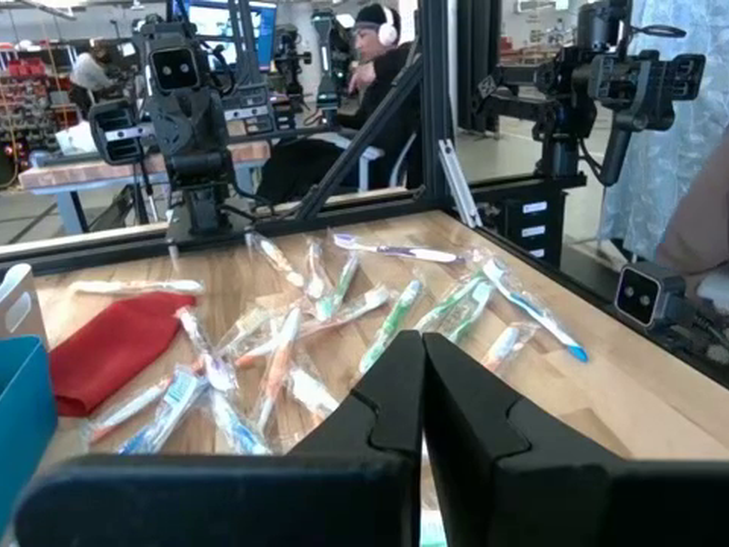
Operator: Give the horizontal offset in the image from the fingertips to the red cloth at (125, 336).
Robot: 25cm left.
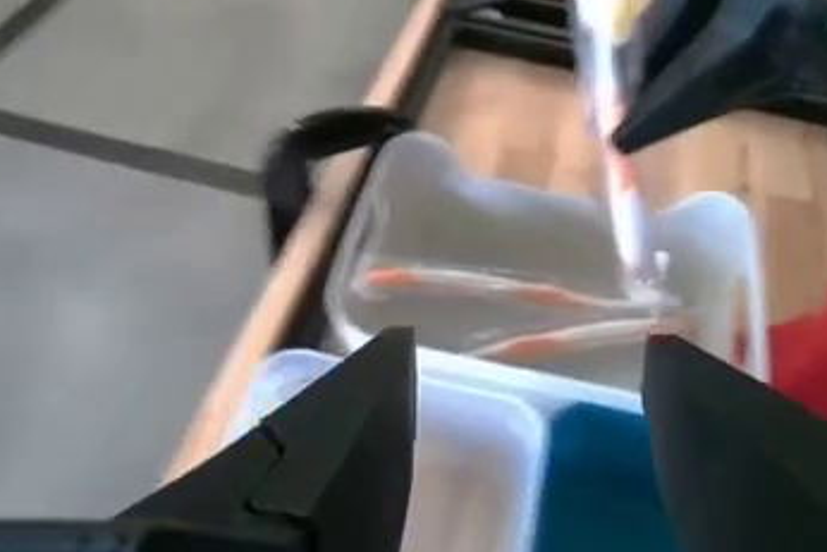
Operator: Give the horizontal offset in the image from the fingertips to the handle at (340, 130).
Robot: 9cm left.
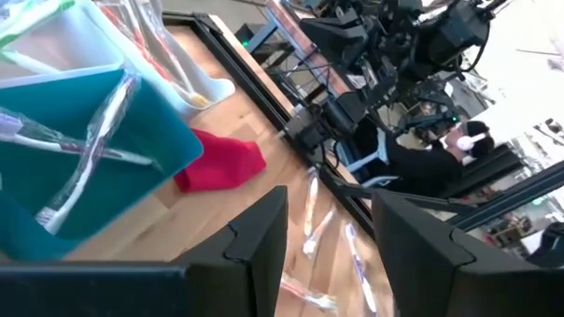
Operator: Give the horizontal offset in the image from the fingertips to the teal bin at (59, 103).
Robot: 23cm left.
